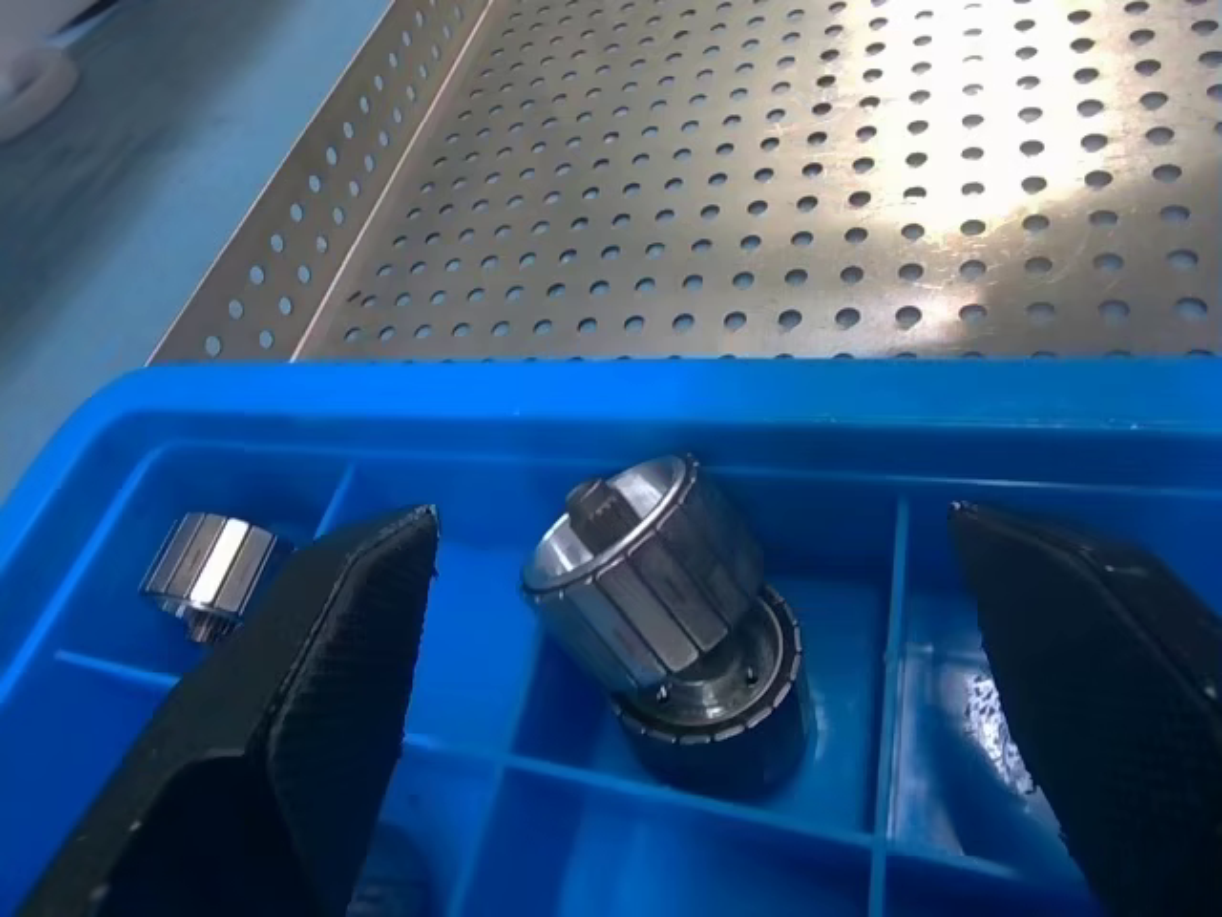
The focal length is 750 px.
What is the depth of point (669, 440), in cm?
12.5
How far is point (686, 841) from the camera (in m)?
0.131
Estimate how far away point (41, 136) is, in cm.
42.5
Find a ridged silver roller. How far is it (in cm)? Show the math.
Position in the image: (646, 574)
Endpoints: (554, 637), (726, 505)
Span in pixels = √((726 − 554)² + (637 − 505)²) = 217 px
Physical span ≈ 3.4 cm
Depth = focal length × physical span / span in pixels = 750 × 3.4 / 217 = 11.8 cm
